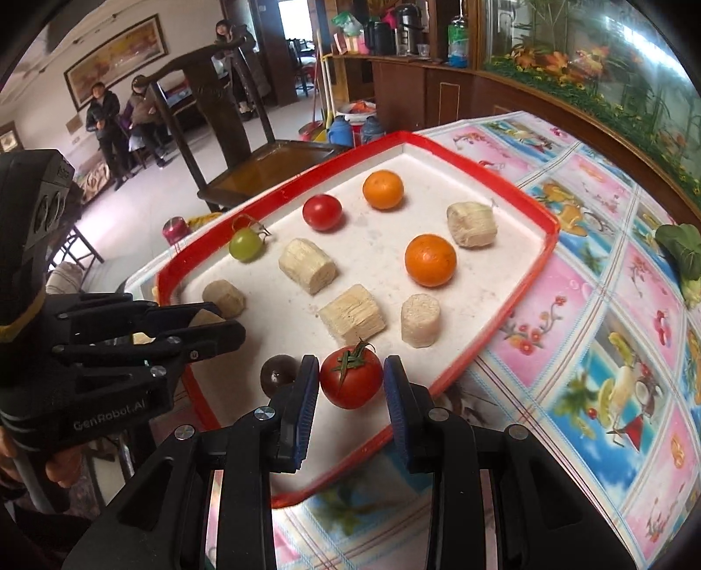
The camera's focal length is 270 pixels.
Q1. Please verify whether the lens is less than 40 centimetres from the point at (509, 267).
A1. Yes

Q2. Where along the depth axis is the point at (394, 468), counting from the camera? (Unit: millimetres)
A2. 123 millimetres from the camera.

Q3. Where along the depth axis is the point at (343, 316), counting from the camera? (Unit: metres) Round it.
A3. Around 0.15 metres.

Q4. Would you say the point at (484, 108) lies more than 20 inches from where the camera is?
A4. Yes

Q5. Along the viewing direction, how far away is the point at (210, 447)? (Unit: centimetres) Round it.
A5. That's 7 centimetres.

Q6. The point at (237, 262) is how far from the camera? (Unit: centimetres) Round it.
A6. Close to 21 centimetres.

